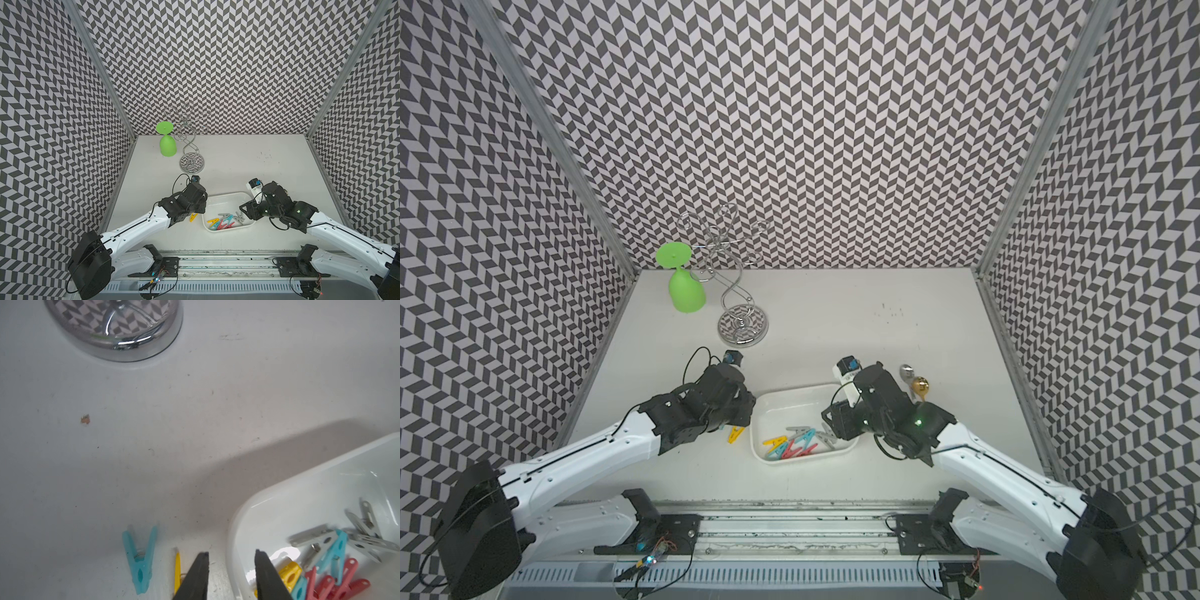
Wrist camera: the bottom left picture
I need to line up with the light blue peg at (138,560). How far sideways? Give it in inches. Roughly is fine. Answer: 3 inches left
